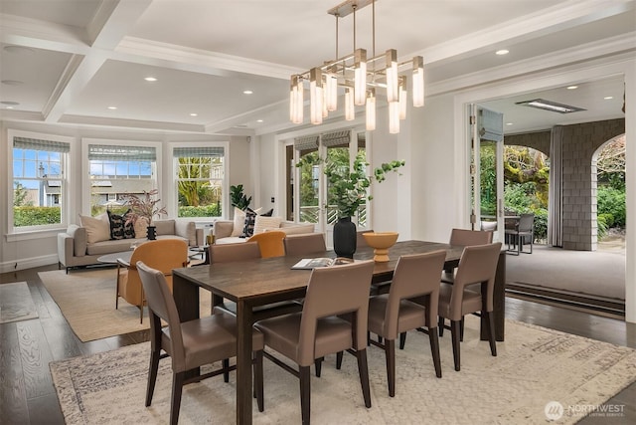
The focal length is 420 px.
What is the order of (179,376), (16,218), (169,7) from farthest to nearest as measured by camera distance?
(16,218) → (169,7) → (179,376)

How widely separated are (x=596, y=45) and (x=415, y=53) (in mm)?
1602

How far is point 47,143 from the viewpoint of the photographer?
736cm

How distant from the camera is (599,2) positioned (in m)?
2.94

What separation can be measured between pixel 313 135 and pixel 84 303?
4.59 metres

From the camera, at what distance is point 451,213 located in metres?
5.23

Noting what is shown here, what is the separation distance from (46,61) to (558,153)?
30.5 feet

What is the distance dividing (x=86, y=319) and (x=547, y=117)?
850cm

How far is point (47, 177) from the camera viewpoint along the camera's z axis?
7461mm

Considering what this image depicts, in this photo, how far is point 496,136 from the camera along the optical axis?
5.91 metres

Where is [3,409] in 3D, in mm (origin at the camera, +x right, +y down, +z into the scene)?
(-1797, 1124, 2416)

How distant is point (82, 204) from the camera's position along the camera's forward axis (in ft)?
25.8

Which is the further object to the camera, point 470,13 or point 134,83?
point 134,83

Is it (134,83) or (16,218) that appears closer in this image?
(134,83)

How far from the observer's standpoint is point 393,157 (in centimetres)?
598

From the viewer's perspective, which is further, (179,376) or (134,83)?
(134,83)

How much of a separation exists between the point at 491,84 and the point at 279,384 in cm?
400

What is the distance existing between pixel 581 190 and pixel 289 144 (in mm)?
6141

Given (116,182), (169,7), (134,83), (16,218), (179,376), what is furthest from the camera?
(116,182)

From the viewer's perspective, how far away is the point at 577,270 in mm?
6473

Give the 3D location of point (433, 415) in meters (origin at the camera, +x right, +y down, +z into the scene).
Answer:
(0.63, 1.10, 2.29)

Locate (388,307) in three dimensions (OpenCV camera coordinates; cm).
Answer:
(42, 57, 254)

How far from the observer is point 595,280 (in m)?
5.72
